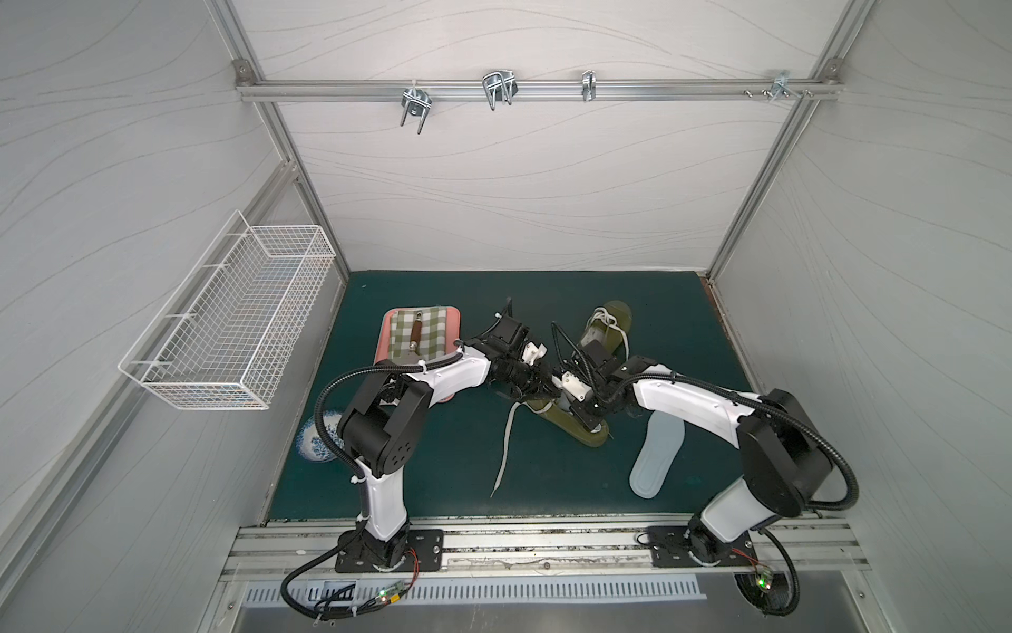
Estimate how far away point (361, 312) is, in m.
1.142
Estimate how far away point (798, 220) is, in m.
0.911
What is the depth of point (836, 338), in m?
0.804
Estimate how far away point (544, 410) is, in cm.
87.9
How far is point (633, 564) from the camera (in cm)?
74.6
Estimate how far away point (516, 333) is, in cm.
77.6
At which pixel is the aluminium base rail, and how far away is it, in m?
(838, 546), 0.773 m
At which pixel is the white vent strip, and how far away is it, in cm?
(575, 591), 71.3 cm
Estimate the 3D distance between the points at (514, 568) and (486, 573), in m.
0.055
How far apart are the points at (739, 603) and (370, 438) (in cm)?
74.0
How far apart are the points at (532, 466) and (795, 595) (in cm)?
52.7
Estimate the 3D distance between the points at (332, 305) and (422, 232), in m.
0.364
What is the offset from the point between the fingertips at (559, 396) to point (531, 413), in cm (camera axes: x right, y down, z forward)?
-6.4, 4.4, 2.8
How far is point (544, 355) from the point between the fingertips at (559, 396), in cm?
9.9
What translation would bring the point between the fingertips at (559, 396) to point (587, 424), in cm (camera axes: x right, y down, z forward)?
4.7, 3.4, -9.4
